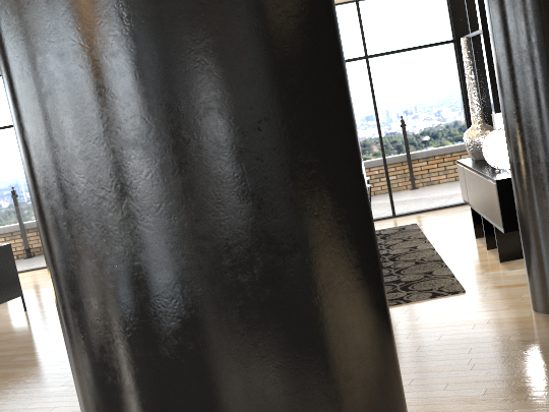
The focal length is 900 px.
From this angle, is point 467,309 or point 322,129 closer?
point 322,129

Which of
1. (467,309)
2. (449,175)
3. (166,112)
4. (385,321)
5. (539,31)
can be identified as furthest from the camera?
(449,175)

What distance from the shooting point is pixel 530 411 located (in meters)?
4.22

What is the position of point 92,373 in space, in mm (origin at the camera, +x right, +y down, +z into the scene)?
(-448, 414, 2240)

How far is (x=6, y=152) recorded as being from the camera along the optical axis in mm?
12822

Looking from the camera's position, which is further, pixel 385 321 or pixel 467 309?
pixel 467 309

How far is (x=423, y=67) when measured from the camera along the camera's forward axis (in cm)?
1110

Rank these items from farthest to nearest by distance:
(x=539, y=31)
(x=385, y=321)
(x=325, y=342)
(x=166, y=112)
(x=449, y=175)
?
1. (x=449, y=175)
2. (x=539, y=31)
3. (x=385, y=321)
4. (x=325, y=342)
5. (x=166, y=112)

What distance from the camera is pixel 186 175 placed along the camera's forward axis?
2126mm

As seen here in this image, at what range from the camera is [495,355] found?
515cm

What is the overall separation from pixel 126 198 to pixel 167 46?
365 millimetres

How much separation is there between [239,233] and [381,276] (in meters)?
0.51

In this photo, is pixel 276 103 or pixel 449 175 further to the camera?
pixel 449 175

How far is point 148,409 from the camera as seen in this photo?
2.19 meters

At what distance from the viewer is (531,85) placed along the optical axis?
5.52 metres

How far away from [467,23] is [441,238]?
288cm

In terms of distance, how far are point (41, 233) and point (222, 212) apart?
1.55 feet

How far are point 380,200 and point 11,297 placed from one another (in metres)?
4.56

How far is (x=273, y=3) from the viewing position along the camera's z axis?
2196 mm

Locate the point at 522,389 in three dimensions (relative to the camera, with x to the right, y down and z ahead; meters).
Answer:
(1.28, 0.95, 4.53)

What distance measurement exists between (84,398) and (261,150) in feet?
2.53

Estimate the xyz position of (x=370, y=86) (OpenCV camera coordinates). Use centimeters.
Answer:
(119, -147, 1112)

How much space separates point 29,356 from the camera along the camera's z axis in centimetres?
757
